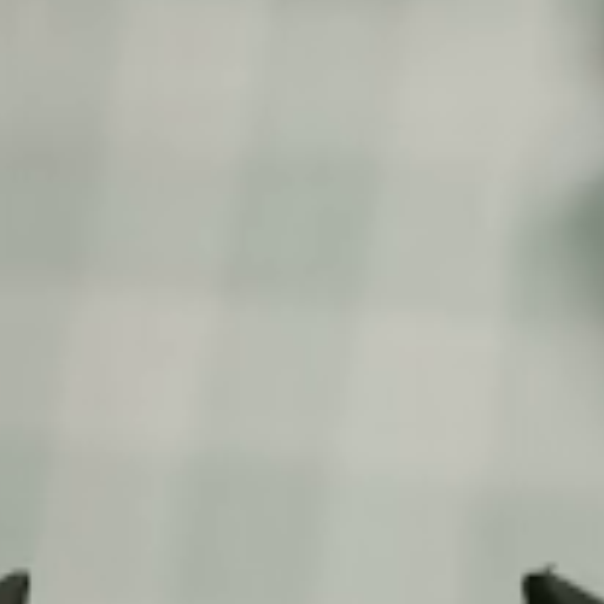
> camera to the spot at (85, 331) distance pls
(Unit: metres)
0.381 m
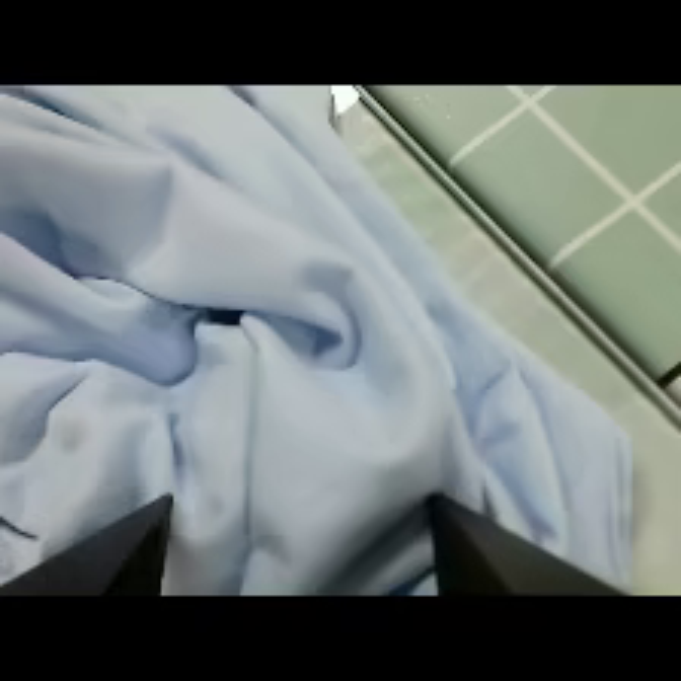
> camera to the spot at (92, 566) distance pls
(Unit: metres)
0.144 m
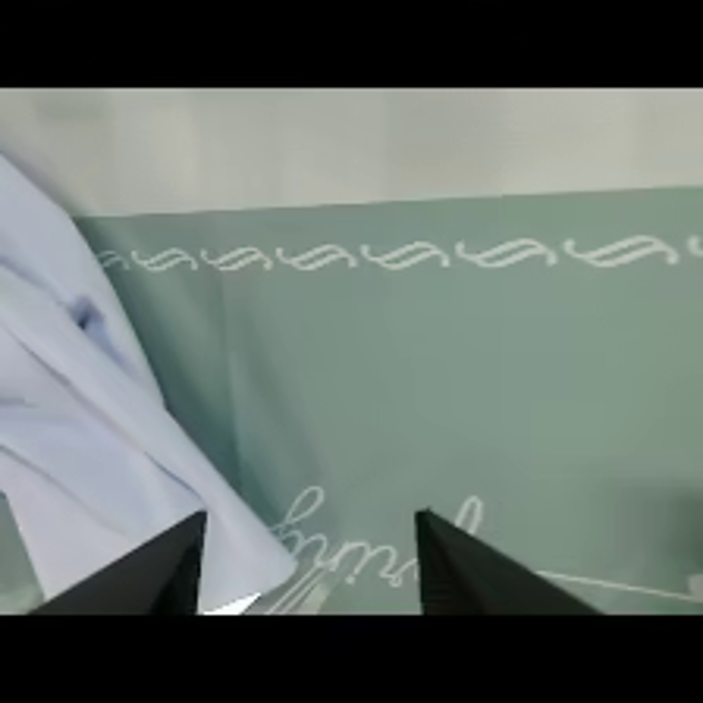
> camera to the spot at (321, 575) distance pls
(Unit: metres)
0.315 m
